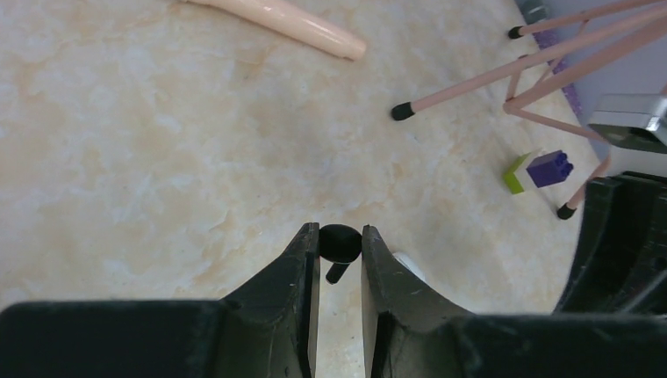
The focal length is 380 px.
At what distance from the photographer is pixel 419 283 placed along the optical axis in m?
0.090

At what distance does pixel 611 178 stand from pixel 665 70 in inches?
19.89

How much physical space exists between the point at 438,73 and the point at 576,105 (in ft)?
1.085

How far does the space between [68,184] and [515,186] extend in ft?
1.728

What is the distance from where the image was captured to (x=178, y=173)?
13.76 inches

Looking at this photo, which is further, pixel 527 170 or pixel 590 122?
pixel 527 170

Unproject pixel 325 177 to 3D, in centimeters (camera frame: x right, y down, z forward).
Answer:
(-0.9, -1.3, 41.6)

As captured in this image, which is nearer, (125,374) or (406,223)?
(125,374)

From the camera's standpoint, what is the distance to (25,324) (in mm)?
33

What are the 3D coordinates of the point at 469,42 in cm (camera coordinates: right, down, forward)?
(21.3, -23.0, 59.0)

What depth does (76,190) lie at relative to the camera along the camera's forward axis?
31.1 cm

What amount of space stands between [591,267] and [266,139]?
30.4cm

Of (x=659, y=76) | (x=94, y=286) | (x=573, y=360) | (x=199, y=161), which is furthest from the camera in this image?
(x=659, y=76)

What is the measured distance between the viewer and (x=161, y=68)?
36.7cm

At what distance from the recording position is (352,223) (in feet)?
1.363

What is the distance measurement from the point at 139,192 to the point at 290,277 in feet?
0.939

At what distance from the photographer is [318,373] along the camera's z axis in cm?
35.8

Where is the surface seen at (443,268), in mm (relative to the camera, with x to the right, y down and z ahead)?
(132, 96, 454)

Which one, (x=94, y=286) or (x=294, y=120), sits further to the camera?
(x=294, y=120)

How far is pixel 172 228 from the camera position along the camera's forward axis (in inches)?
13.20

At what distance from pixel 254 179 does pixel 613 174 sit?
30.3 cm

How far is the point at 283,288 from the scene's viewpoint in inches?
3.37

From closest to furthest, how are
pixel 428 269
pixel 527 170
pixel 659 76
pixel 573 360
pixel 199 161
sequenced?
pixel 573 360
pixel 199 161
pixel 428 269
pixel 527 170
pixel 659 76
